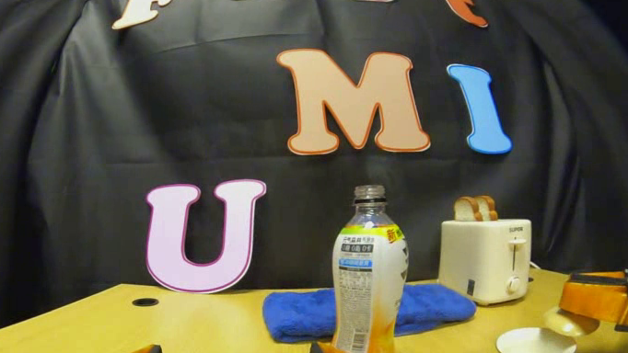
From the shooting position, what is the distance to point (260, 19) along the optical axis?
79.0 centimetres

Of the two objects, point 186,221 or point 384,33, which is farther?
point 384,33

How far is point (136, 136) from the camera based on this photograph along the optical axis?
0.70 metres

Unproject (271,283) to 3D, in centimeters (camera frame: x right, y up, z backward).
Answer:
(-10.2, -30.9, -69.9)

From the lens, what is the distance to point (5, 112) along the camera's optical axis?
430mm

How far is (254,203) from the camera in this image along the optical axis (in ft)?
2.32

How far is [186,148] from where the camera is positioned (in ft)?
2.38

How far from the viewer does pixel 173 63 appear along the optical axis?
0.75 m

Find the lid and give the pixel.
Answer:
(570, 324)

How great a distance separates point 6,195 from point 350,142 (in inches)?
34.59

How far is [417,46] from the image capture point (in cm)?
81.7

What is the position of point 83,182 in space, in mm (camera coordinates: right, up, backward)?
(-590, 5, -596)

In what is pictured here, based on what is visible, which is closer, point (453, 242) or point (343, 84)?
point (453, 242)

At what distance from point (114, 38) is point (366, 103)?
2.756ft

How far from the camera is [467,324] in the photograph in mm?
364

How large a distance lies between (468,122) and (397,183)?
328mm

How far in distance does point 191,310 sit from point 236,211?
0.30 metres

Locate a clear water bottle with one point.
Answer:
(368, 279)
